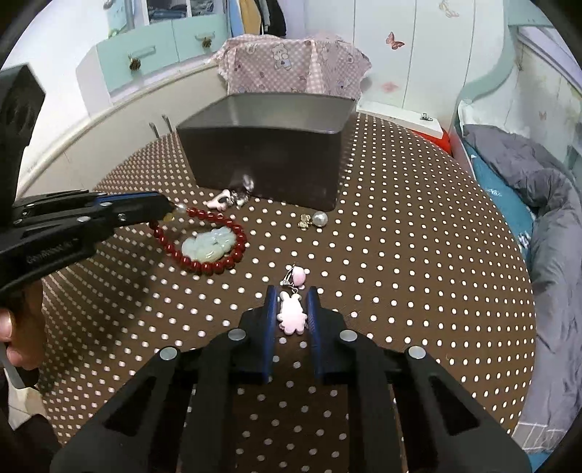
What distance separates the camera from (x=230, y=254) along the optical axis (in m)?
0.147

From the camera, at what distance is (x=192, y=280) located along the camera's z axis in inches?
5.54

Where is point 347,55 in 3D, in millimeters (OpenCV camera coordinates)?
(309, -981, 884)

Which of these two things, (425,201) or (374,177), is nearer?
(425,201)

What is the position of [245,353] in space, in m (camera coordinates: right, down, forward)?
(-0.016, 0.041, 0.071)

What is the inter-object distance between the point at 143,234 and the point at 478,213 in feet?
1.059

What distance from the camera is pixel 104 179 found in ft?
0.833

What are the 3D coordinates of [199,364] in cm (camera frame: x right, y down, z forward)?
(-2.9, 4.1, 6.0)

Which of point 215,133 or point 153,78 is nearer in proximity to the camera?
point 215,133

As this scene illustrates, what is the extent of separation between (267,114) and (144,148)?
10.60 inches

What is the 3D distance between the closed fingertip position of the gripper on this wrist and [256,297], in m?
0.022

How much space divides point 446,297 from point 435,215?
3.11 inches

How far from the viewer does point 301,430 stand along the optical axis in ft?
0.265

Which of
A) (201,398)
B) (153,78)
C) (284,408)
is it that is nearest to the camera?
(201,398)

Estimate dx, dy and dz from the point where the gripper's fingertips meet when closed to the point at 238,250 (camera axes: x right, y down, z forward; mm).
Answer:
(-36, -28, 19)

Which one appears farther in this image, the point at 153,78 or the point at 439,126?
the point at 439,126

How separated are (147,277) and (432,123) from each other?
5.027 ft

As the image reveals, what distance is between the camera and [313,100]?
0.569ft

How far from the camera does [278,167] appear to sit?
0.158 meters

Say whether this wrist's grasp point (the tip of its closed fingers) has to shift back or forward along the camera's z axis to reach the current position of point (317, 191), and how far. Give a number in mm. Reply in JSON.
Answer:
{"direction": "forward", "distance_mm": 33}

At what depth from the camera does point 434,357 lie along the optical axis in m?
0.097

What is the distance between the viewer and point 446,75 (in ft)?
2.890

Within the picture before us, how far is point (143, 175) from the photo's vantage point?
23.9 cm

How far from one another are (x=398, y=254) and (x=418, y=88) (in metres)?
1.559

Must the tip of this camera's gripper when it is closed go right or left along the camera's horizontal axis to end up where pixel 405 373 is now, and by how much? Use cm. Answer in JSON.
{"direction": "right", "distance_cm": 3.8}

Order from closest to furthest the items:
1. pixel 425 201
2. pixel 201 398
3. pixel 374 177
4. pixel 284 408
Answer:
pixel 201 398 → pixel 284 408 → pixel 425 201 → pixel 374 177

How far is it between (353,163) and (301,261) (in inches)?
5.09
